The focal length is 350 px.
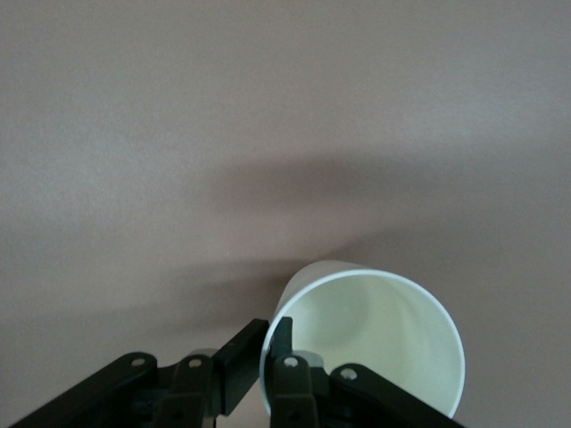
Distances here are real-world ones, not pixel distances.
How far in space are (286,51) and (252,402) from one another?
0.758 feet

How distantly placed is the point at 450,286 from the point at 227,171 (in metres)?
0.175

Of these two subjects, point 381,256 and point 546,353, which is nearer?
point 381,256

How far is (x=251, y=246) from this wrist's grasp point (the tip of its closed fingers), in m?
0.074

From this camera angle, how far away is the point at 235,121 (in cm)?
21.2

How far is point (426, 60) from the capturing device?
0.223 meters

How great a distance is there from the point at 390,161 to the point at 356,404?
0.536 feet

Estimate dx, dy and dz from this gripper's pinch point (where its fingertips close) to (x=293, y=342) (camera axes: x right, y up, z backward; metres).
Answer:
(0.014, -0.017, -0.055)

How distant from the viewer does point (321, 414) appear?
10.6cm

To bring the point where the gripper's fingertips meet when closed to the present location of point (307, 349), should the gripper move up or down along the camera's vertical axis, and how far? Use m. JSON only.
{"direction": "down", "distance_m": 0.022}

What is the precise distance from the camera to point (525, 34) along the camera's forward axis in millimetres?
230

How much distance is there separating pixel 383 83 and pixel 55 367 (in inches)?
10.85

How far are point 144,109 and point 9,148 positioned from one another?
80 millimetres

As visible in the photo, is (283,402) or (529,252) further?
(529,252)

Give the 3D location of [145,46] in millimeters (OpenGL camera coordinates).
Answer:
(-83, 100, -200)

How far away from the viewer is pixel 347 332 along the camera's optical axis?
22.0 centimetres

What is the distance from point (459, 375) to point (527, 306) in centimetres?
16.1

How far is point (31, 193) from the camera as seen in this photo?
0.662ft

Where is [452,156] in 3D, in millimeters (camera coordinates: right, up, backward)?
(112, 42, -234)

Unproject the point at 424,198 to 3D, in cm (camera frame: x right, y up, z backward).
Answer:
(9.3, 1.3, -23.4)

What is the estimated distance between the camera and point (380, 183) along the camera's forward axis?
0.229m

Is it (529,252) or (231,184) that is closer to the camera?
(231,184)

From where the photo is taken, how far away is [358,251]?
0.233m

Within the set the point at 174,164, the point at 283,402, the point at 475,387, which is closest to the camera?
the point at 283,402

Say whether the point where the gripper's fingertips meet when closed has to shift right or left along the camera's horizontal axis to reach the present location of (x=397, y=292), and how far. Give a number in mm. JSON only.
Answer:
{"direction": "right", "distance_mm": 68}

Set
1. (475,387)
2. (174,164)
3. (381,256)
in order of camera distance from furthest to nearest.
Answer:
1. (475,387)
2. (381,256)
3. (174,164)

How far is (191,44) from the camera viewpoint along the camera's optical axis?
0.666 feet
